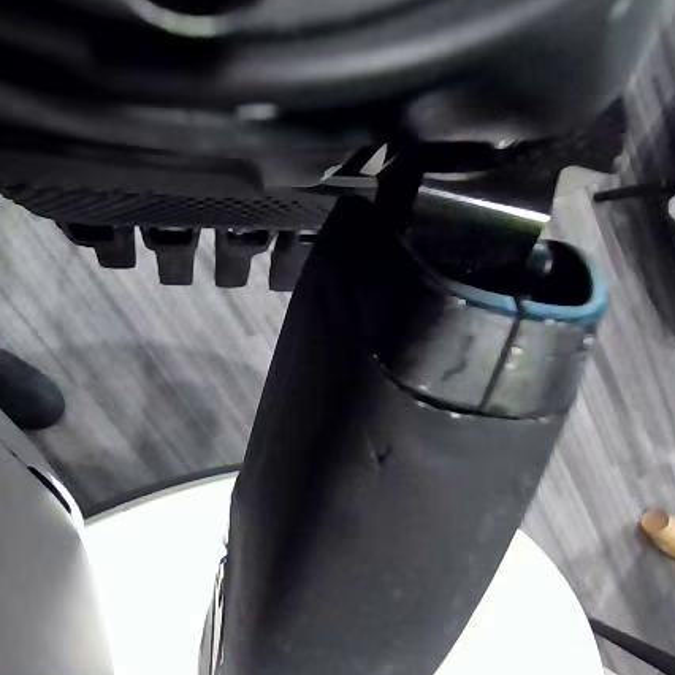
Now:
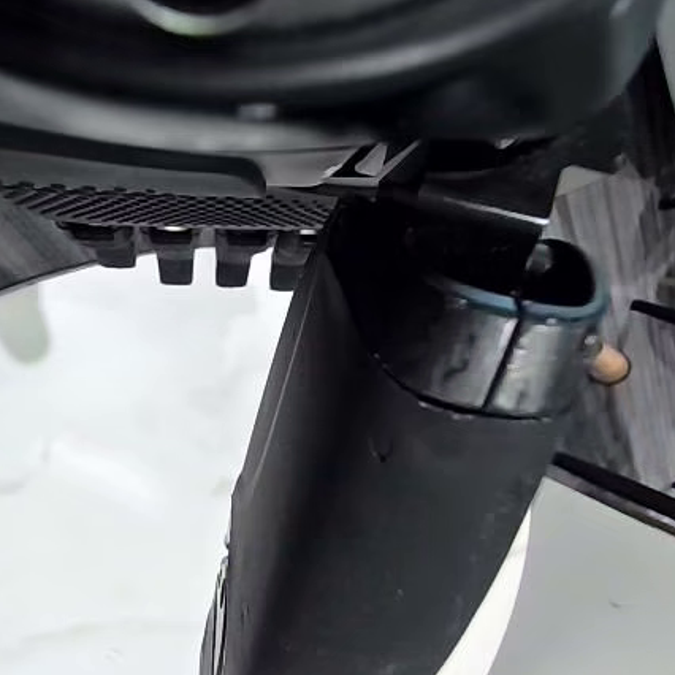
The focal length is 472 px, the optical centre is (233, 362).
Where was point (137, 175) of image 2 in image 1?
on the gripper
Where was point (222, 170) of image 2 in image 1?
on the gripper
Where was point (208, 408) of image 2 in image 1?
hidden
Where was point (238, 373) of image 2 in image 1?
hidden
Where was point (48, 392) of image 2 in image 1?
[134, 631]
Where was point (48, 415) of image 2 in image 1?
[131, 654]
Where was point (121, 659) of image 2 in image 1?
out of view
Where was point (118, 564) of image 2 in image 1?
out of view
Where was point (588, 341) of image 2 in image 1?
on the gripper
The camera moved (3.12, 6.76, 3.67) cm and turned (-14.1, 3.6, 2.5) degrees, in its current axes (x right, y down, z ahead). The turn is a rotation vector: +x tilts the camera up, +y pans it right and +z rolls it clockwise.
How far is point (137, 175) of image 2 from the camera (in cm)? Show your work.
Match in image 1: it moves with the camera, so can't triangulate
Estimated depth ≈ 5.5 cm
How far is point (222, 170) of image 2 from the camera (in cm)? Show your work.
Match in image 1: it moves with the camera, so can't triangulate
Estimated depth ≈ 5.4 cm
